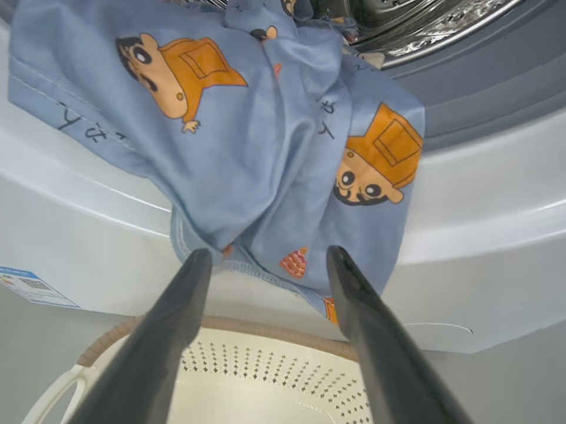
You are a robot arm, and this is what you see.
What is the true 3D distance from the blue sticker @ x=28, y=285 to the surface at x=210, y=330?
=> about 20.0 centimeters
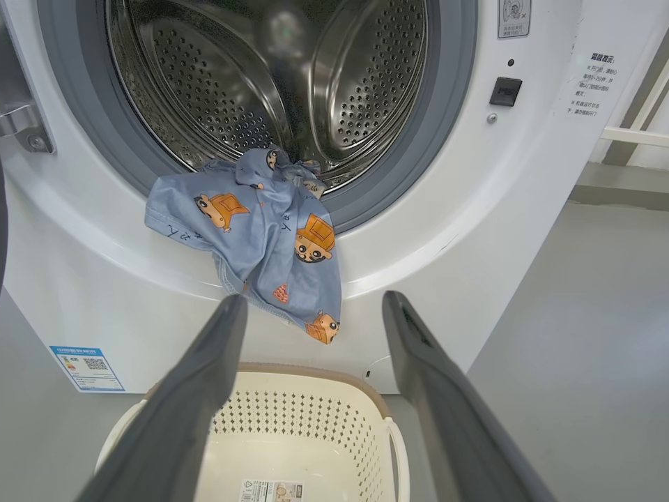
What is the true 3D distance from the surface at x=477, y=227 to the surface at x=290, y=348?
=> about 26.6 centimeters
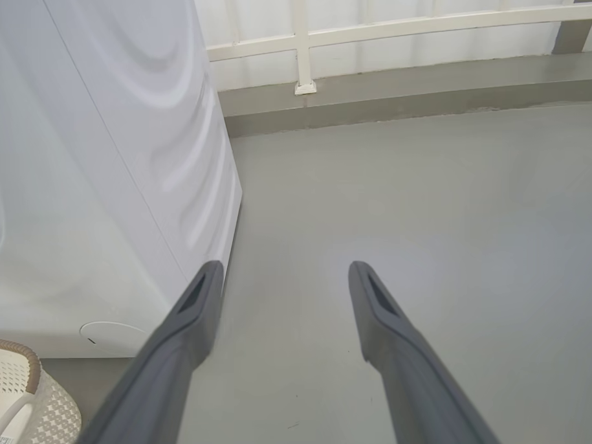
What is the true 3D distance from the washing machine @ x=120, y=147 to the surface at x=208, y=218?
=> about 22.2 centimeters
